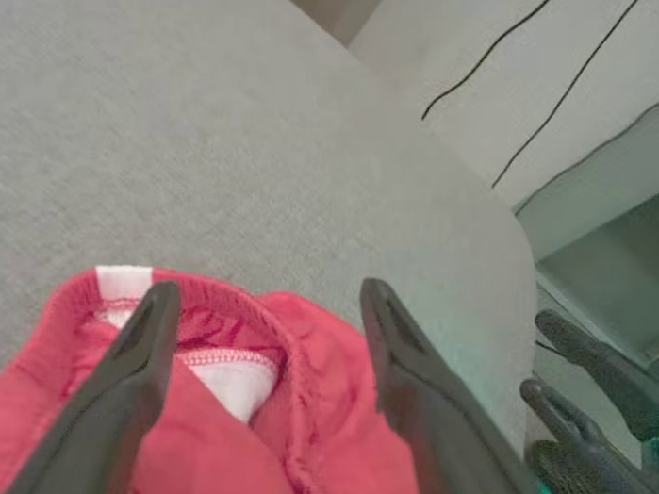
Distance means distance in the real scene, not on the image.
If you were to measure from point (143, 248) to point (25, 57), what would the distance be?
0.147 meters

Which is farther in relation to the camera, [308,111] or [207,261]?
[308,111]

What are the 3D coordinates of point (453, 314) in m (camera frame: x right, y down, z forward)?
(0.090, 0.049, 0.351)

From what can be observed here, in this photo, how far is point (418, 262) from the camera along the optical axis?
36.2 centimetres

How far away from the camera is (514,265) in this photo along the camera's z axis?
445 millimetres

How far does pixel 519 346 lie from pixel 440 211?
0.130 metres

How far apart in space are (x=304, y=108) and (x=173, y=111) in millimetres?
130

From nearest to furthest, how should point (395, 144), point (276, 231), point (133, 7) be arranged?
point (276, 231) → point (133, 7) → point (395, 144)

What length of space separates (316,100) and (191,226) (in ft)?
0.701

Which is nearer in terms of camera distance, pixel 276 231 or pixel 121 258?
pixel 121 258

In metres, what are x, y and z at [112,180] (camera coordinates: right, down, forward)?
(-0.115, -0.036, 0.234)

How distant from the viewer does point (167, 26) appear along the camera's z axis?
353mm

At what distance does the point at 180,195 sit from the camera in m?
0.256

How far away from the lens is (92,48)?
289 millimetres

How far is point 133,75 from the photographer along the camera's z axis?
0.294 m

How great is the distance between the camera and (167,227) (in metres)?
0.237

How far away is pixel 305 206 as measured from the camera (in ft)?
1.043

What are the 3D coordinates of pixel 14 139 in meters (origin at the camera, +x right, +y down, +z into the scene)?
(-0.159, -0.055, 0.214)

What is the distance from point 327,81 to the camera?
1.472 feet

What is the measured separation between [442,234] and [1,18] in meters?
0.358

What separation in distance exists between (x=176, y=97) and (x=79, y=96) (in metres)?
0.067

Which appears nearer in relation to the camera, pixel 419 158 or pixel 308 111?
pixel 308 111

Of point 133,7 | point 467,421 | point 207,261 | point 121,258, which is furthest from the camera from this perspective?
point 133,7
